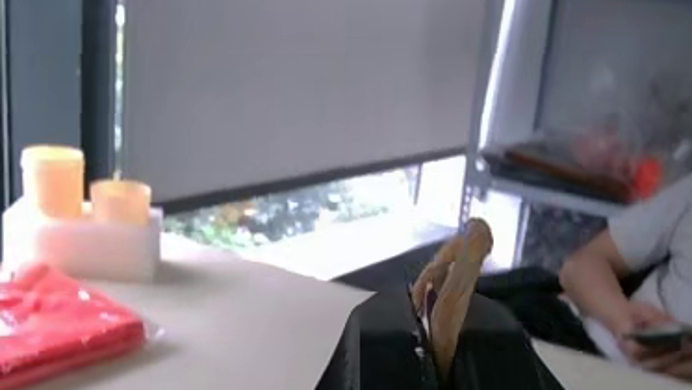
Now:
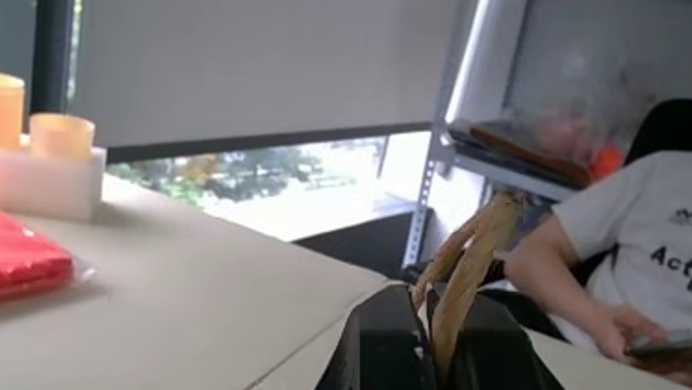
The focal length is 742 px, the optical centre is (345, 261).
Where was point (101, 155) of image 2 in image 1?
[158, 215]
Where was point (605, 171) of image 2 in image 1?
[650, 184]
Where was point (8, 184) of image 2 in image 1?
[75, 252]
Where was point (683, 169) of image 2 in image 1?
out of view
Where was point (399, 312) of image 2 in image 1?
on the gripper
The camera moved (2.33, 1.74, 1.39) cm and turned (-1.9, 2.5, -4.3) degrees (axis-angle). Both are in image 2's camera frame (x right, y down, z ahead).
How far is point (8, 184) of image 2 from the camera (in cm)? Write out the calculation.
Same point in image 1: (75, 252)
Lens distortion: small
Without the rotation = (75, 252) rotated by (1.9, -2.5, 4.3) degrees = (40, 205)
Parallax in x = 40 - 8 = 32 px
Pixels from centre = 40 - 345 = -305 px
Depth = (focal length × move right - pixels from centre × move ahead) / parallax = (742 × 2.33 - (-305) × 1.39) / 32 = (1728.86 - (-423.95)) / 32 = 2152.81 / 32 = 67.3 cm
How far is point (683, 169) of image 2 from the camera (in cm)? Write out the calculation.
Same point in image 1: out of view, so can't triangulate
Depth by eye ≈ 98.8 cm
